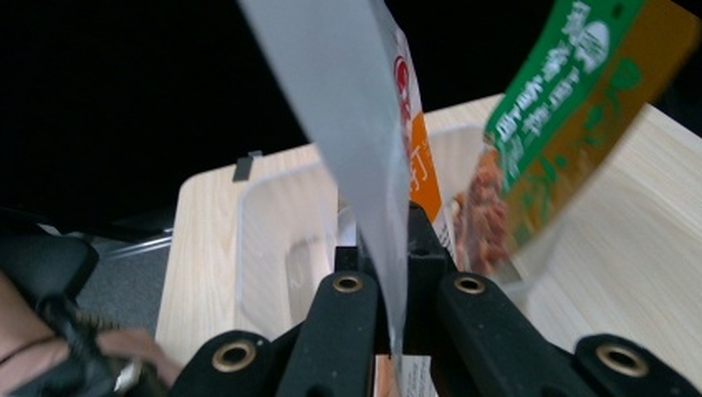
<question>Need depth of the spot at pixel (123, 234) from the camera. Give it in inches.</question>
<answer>about 49.4 inches</answer>
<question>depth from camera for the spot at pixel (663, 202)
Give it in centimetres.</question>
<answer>about 35.0 centimetres</answer>
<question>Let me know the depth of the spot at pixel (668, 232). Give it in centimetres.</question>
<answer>about 32.8 centimetres</answer>
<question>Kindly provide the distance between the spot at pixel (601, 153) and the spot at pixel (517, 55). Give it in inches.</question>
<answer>about 39.2 inches</answer>
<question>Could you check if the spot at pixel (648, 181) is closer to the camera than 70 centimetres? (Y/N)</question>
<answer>Y</answer>
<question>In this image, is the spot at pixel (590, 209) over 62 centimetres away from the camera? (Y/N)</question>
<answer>N</answer>
